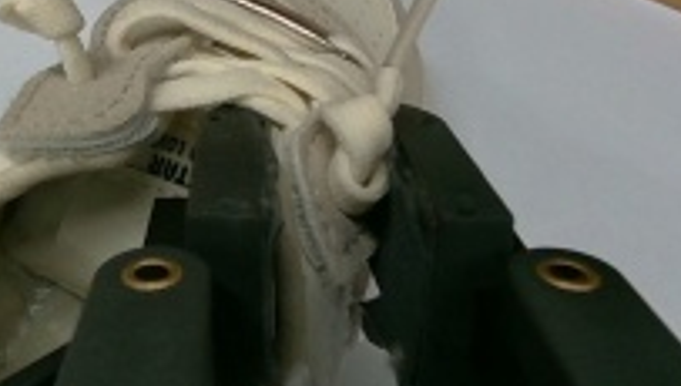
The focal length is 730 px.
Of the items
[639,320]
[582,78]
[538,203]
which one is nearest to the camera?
[639,320]

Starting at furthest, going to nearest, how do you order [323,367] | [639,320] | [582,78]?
[582,78]
[323,367]
[639,320]

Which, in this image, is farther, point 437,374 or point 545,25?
point 545,25

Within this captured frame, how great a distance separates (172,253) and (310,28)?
0.064 metres

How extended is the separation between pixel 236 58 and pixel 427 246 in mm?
42

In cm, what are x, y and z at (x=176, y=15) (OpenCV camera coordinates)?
(-2.5, -2.7, 10.7)

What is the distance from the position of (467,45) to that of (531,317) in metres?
0.143

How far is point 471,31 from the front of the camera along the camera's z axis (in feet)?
0.673

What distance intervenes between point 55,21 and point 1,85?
86mm

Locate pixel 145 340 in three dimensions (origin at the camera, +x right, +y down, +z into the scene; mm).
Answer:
(-16, 12, 61)

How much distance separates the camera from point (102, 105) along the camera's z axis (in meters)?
0.092

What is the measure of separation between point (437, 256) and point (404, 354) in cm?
1.4

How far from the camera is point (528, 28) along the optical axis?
0.210 metres

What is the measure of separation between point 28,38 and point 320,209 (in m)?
0.127

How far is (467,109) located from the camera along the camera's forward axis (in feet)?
0.622

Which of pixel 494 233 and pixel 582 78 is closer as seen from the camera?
pixel 494 233

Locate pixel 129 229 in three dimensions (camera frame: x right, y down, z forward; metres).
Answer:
(-0.032, 0.006, 0.110)

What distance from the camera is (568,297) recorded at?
7.2cm

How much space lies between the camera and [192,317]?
0.065 m

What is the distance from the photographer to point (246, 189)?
0.079 metres

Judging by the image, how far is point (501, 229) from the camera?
7.7 centimetres

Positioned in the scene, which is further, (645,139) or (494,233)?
(645,139)

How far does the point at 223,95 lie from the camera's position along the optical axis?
9.6cm
